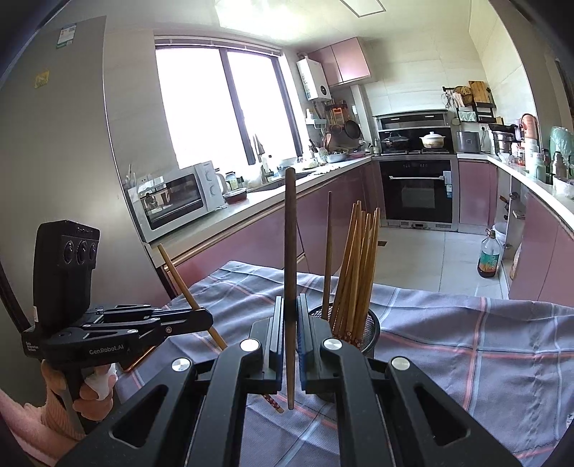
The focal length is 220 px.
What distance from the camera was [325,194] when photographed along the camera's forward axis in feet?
4.634

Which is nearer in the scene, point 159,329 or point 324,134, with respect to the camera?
point 159,329

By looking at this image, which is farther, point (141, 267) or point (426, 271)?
point (426, 271)

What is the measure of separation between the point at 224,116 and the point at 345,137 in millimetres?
1550

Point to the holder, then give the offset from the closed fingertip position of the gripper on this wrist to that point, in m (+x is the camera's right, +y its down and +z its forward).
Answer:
(370,331), offset (0.086, 0.051, 0.082)

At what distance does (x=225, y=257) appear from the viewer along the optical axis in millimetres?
867

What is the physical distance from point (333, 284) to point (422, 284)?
1282 mm

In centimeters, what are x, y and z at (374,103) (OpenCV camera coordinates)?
(106.0, -178.3, 212.6)

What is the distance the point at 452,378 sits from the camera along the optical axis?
181 millimetres

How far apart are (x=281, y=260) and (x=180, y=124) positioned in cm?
117.1

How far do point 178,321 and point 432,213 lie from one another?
2.376 meters

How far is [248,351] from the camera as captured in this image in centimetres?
7.5

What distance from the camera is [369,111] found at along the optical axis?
2207mm

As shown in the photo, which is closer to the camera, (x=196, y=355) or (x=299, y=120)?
(x=196, y=355)

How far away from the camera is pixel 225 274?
57.7cm

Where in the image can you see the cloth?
(484, 341)

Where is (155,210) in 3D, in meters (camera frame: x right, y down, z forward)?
(-0.569, -0.164, 0.814)

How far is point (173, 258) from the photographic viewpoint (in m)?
0.702

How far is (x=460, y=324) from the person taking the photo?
236mm

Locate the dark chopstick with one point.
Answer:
(290, 252)
